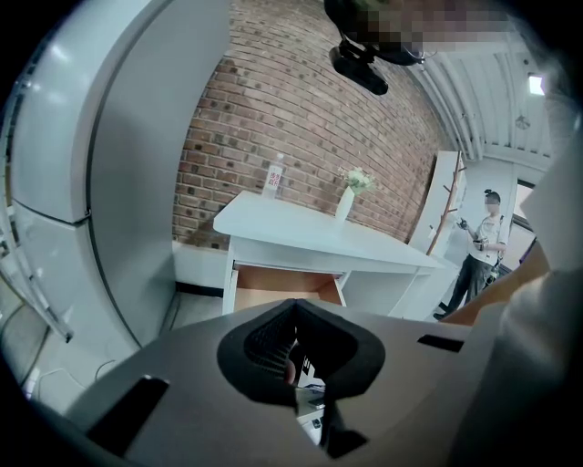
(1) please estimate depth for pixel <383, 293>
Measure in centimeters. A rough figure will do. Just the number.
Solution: 69
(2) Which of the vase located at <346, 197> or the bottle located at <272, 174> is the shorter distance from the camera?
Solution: bottle
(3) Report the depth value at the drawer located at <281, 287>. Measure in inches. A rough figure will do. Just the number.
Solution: 15
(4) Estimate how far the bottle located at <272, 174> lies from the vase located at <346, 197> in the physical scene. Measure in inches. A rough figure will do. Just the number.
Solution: 17
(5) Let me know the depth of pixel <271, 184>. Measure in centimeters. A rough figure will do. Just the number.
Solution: 62
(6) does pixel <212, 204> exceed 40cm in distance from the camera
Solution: Yes.
